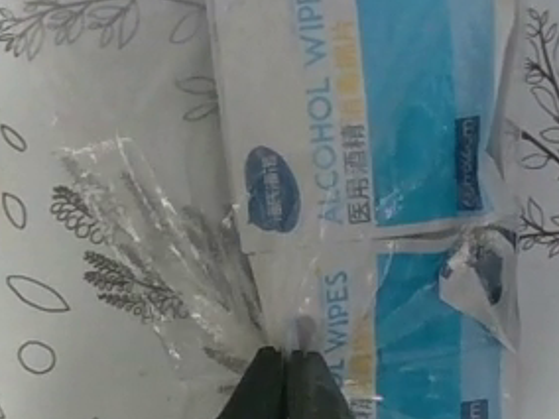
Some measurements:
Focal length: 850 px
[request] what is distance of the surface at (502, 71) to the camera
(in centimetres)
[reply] 14.7 cm
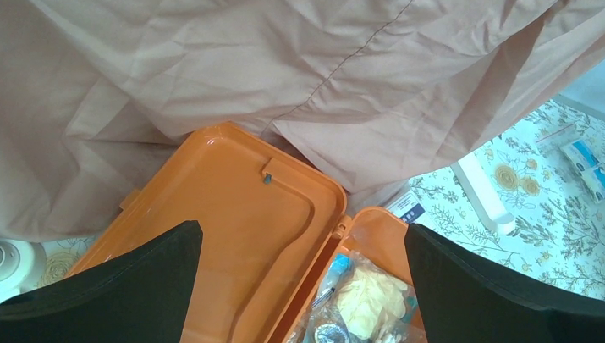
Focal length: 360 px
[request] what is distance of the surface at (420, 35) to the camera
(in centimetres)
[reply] 21.6 cm
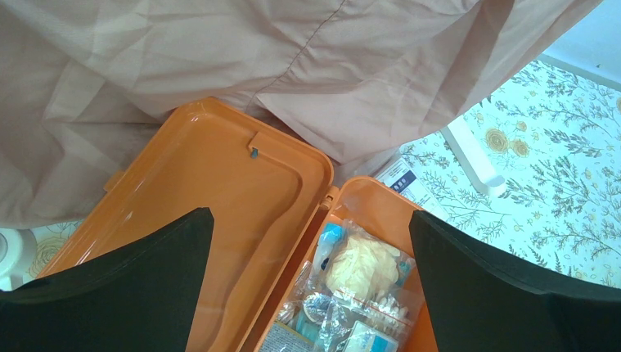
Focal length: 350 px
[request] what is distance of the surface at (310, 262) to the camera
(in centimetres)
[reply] 38.6 cm
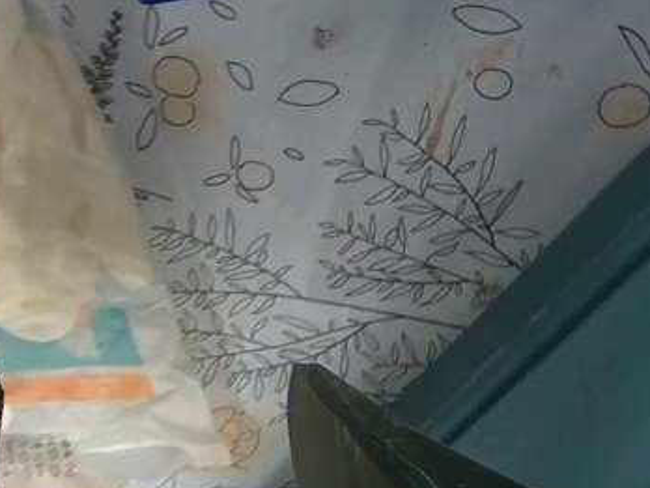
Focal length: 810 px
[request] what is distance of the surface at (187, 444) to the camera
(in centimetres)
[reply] 18.4 cm
